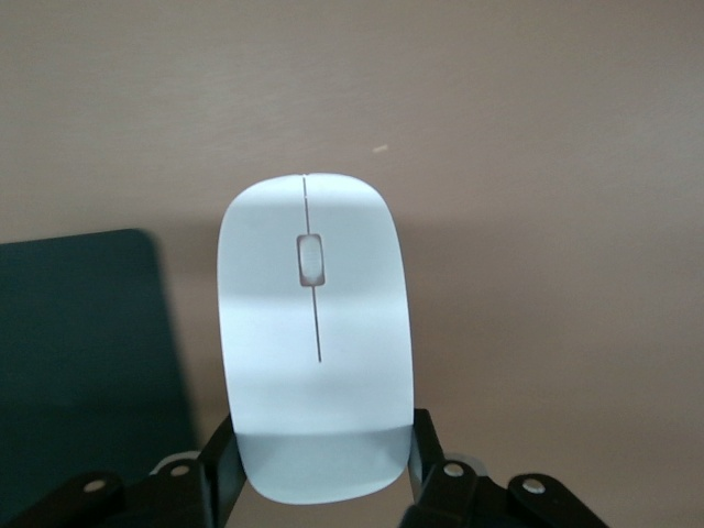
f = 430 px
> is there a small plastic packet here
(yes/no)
No.
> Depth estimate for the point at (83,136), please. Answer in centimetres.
The distance between the lens and the point at (83,136) is 20.2 cm.
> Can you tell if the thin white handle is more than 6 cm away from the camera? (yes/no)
This image doesn't seem to have a thin white handle in it.
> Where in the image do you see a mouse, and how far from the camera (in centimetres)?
(316,336), 12.9 cm
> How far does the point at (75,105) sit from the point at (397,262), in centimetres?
The 3D distance between the point at (397,262) and the point at (75,105) comes to 17.6 cm.
